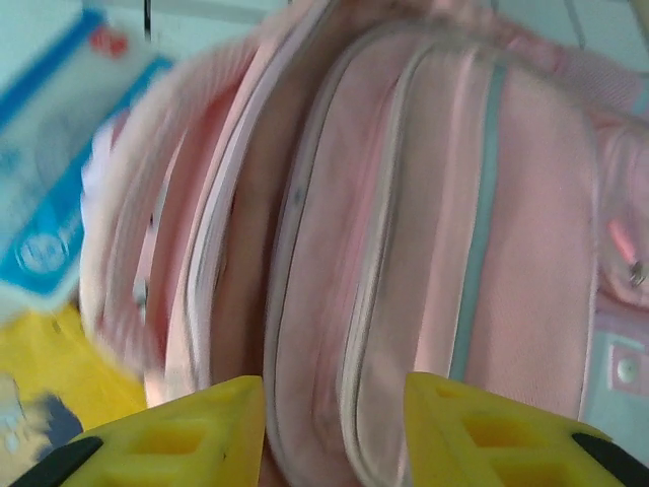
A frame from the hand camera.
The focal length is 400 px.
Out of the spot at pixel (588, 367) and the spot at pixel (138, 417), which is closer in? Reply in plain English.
Comparing the spot at pixel (588, 367) with the spot at pixel (138, 417), the nearer to the camera is the spot at pixel (138, 417).
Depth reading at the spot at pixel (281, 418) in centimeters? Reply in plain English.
The distance from the camera to the spot at pixel (281, 418) is 15.6 cm.
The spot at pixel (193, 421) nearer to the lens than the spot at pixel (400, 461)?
yep
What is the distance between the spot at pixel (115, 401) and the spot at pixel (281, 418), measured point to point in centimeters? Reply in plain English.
The distance separating the spot at pixel (115, 401) and the spot at pixel (281, 418) is roughly 8.7 cm.
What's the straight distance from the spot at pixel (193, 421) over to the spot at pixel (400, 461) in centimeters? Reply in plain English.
Straight-line distance, the spot at pixel (193, 421) to the spot at pixel (400, 461): 12.4 cm.
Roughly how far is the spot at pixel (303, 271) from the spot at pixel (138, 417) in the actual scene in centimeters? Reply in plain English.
A string stretched from the spot at pixel (303, 271) to the spot at pixel (138, 417) would measure 10.3 cm.
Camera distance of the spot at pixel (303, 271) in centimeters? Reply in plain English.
Looking through the camera, the spot at pixel (303, 271) is about 16.9 cm away.
